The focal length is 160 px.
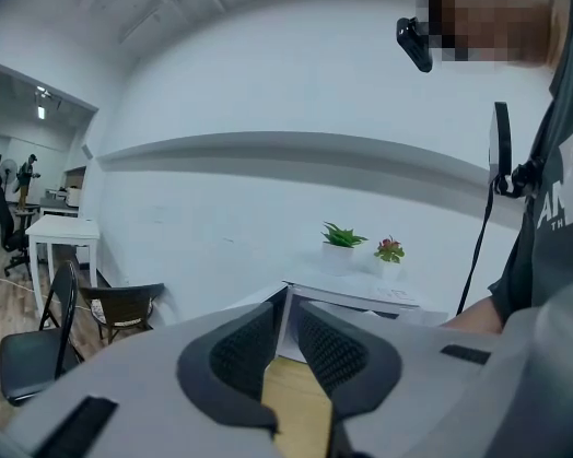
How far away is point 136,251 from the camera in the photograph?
1065 mm

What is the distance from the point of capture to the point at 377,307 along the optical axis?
34.8cm

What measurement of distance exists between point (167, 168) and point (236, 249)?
0.810 metres

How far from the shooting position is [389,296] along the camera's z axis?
381 millimetres

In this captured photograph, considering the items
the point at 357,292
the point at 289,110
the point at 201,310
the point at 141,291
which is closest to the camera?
the point at 357,292

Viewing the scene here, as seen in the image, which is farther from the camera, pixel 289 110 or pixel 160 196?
pixel 160 196

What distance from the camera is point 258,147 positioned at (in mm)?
783

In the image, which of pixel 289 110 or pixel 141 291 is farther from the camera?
pixel 141 291

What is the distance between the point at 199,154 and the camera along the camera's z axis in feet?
2.957

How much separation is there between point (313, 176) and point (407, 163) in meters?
0.426

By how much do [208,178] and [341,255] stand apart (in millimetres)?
817

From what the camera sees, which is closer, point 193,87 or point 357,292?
point 357,292

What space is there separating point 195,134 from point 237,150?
0.240 meters

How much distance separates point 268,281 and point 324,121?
2.378ft

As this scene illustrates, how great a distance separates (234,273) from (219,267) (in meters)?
0.099

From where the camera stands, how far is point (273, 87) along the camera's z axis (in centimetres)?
60.2

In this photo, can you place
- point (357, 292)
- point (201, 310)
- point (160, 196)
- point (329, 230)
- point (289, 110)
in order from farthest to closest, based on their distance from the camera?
point (160, 196), point (201, 310), point (289, 110), point (329, 230), point (357, 292)

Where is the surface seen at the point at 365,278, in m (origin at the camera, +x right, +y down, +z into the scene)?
(0.276, 0.174, 0.534)

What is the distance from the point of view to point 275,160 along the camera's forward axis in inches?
30.32

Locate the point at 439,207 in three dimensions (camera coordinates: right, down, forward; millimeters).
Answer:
(672, -92, 570)

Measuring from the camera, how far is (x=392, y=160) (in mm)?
611

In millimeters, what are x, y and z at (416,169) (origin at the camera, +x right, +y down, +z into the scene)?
(575, -259, 595)

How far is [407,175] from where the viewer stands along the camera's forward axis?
23.96 inches
